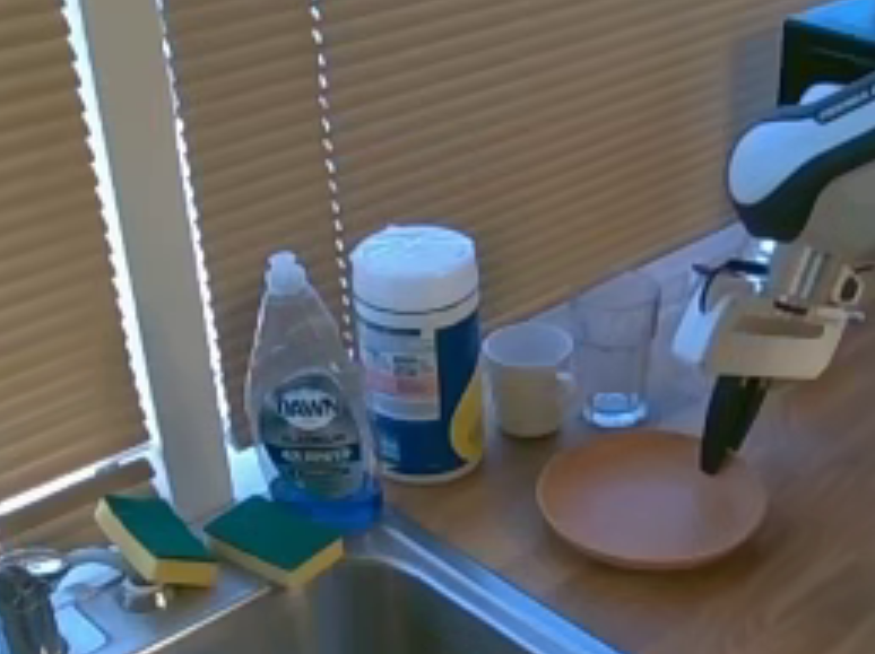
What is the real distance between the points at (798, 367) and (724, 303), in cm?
15.0
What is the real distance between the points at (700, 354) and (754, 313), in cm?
6.8
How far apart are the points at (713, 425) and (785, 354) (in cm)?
8.8
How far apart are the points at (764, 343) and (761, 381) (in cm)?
4.6
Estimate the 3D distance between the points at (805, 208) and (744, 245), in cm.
16.3
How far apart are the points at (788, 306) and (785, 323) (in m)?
0.029
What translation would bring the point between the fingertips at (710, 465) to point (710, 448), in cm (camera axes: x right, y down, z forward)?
-0.2, -1.6, -1.3
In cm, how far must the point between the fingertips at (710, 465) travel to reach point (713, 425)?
4.2
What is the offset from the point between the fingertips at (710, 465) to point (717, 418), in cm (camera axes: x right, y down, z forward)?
0.3, -4.3, -2.4
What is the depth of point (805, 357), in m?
1.218
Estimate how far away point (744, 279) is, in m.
1.131
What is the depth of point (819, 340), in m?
1.222
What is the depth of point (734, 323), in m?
1.125
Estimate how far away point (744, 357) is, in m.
1.151
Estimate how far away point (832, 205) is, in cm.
99.7
